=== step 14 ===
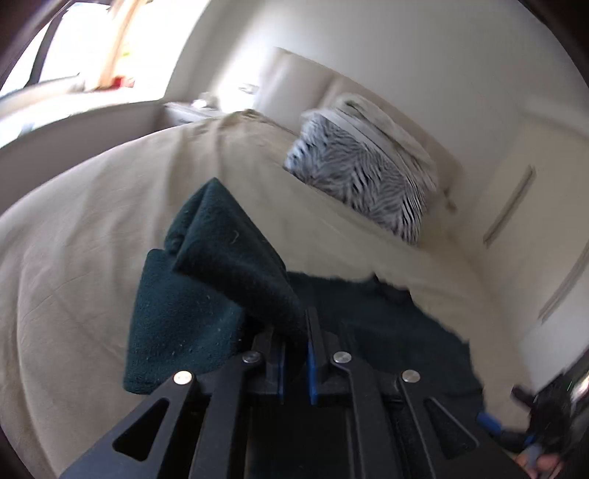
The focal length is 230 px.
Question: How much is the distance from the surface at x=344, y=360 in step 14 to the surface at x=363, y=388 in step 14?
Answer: approximately 1.6 cm

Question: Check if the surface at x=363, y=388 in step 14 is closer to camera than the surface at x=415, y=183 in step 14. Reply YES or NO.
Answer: YES

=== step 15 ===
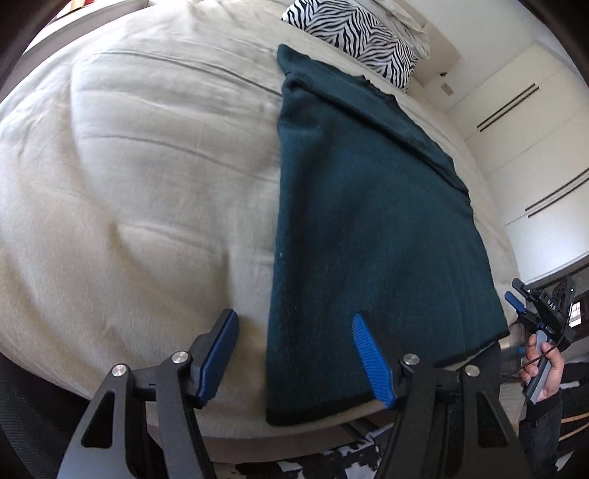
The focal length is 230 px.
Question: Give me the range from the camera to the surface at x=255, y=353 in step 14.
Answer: approximately 8.1 cm

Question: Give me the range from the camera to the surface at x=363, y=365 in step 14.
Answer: approximately 7.3 cm

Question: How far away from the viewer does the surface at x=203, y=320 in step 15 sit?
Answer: approximately 10.6 cm

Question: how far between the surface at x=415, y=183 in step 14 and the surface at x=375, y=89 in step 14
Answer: approximately 115.0 cm

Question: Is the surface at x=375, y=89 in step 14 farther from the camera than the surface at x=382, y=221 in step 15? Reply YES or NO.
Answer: YES

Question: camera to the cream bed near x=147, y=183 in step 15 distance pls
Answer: approximately 11.6 cm

